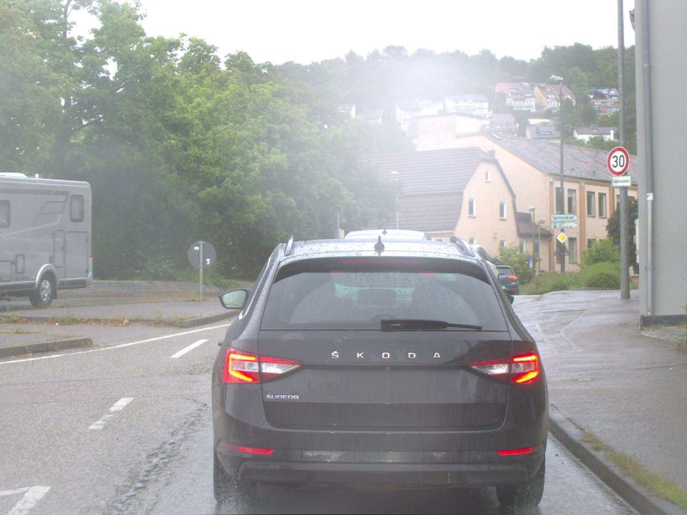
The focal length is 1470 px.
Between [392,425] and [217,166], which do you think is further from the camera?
[217,166]

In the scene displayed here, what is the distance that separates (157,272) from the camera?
4365cm

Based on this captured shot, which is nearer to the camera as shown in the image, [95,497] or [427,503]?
[427,503]

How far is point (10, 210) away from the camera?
27724 mm

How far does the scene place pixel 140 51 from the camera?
134 feet

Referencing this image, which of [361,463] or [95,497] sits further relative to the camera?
[95,497]

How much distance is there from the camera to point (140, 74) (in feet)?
133

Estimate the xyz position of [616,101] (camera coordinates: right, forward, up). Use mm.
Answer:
(5536, 29916, 3131)

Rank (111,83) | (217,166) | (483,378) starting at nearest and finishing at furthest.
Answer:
(483,378)
(111,83)
(217,166)

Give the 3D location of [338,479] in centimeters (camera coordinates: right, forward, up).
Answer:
(-2, 672, -100)

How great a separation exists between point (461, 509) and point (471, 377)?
2.10 feet

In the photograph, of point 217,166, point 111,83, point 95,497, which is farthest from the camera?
point 217,166

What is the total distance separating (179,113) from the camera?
141 feet

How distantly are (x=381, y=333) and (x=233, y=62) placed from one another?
61.8 metres

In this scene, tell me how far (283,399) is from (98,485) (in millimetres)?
2469

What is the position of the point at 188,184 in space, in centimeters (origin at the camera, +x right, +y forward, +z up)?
(-480, 4555, 226)

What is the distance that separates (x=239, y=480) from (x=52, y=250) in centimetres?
2317

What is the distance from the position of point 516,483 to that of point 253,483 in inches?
47.9

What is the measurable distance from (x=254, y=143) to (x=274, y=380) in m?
41.3

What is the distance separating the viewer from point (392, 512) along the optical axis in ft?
22.3

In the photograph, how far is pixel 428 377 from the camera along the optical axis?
266 inches

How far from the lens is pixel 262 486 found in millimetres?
6750

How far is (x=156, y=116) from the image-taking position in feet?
147
